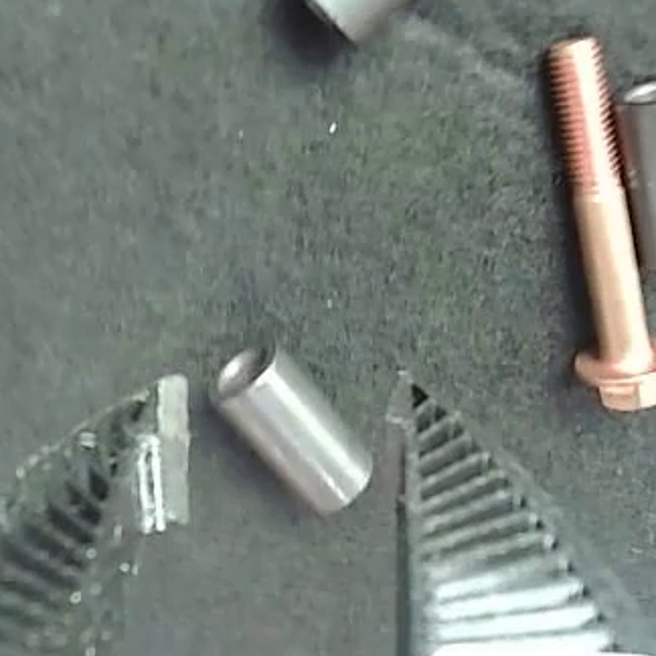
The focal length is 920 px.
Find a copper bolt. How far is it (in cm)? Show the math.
Pixel: (632, 365)
Edges: (602, 65), (632, 410)
Size in pixels = √((632 − 602)² + (410 − 65)²) = 346 px
True size ≈ 6.4 cm
Depth = focal length × true size / size in pixels = 920 × 6.4 / 346 = 17.0 cm
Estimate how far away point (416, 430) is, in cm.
12.1
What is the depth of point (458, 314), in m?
0.180
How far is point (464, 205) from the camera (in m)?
0.173
